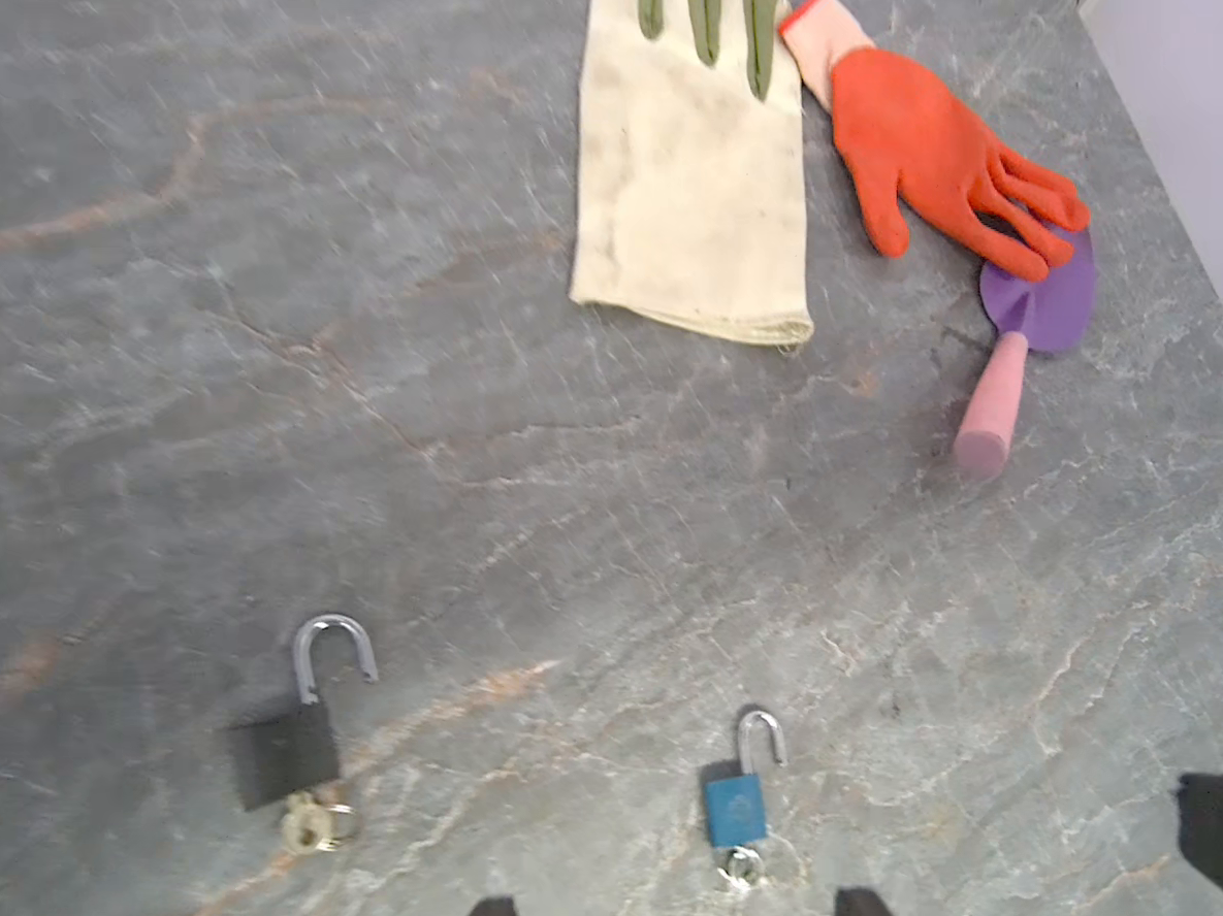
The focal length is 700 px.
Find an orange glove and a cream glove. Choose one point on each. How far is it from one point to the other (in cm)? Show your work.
Orange glove: pixel (923, 151), depth ≈ 42.0 cm
Cream glove: pixel (688, 194), depth ≈ 37.6 cm
Offset across the image ≈ 15.0 cm
Depth offset = 42.0 − 37.6 = 4.4 cm
Total distance = √(offset across the image² + depth offset²) = √(15.0² + 4.4²) = 15.6 cm
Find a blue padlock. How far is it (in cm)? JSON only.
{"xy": [737, 817], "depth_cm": 28.6}
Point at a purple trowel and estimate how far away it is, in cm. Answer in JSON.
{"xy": [1039, 314], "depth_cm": 41.8}
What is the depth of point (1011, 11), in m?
0.530
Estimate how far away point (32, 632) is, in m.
0.251
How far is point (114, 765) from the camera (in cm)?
24.6
